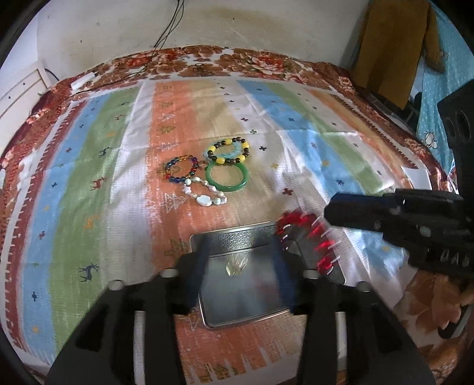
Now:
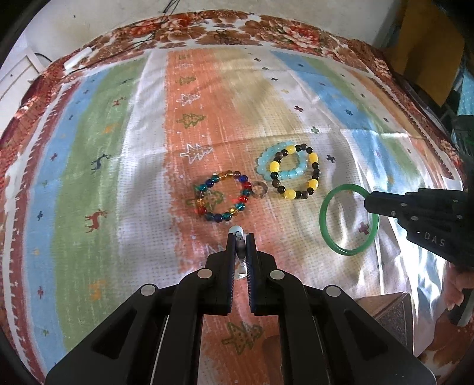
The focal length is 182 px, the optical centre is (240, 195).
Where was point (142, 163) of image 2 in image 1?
[133, 152]
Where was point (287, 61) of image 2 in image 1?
[247, 87]
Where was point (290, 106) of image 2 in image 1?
[238, 118]
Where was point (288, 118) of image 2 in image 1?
[233, 125]
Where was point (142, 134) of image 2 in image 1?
[134, 137]
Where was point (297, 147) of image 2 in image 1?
[233, 139]
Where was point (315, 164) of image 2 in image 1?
[246, 149]
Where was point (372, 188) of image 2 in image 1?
[300, 167]
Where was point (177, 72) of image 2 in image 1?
[160, 98]
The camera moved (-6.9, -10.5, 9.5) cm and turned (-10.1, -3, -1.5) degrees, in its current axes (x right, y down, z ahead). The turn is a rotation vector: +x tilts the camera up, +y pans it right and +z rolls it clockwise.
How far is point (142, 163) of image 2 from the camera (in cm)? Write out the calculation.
In image 1: (133, 152)
Lens distortion: too large to triangulate
Estimated depth ~ 20.9 cm
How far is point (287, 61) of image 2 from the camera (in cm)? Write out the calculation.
In image 1: (247, 87)
Lens distortion: too large to triangulate
Estimated depth ~ 41.9 cm
